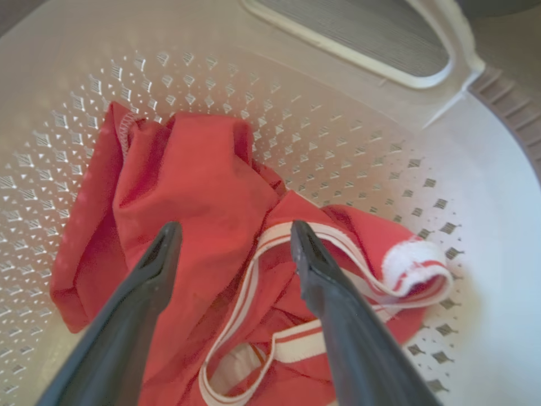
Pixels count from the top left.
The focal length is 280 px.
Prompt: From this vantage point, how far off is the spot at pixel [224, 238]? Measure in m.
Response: 0.160 m

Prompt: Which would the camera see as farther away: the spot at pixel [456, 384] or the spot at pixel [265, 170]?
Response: The spot at pixel [265, 170]

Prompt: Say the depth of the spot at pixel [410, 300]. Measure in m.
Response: 0.145 m

